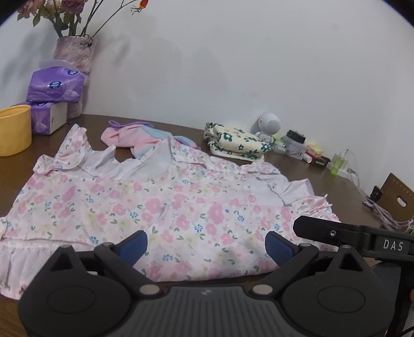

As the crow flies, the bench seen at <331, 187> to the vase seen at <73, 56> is 87.3 centimetres.
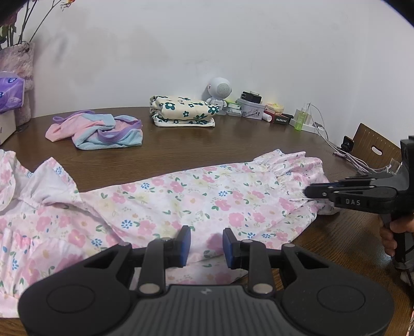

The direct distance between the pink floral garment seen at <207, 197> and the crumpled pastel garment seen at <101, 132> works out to 22.3 centimetres.
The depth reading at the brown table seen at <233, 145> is 40.3 centimetres.
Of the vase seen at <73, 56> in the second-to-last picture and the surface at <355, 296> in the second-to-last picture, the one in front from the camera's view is the surface at <355, 296> in the second-to-last picture.
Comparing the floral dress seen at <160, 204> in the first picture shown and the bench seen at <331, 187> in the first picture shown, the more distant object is the bench.
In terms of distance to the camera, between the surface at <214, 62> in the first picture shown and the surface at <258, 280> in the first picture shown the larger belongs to the surface at <214, 62> in the first picture shown.
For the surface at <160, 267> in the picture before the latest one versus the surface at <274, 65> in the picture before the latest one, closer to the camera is the surface at <160, 267> in the picture before the latest one.
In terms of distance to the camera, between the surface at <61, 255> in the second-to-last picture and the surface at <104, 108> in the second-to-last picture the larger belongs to the surface at <104, 108> in the second-to-last picture.
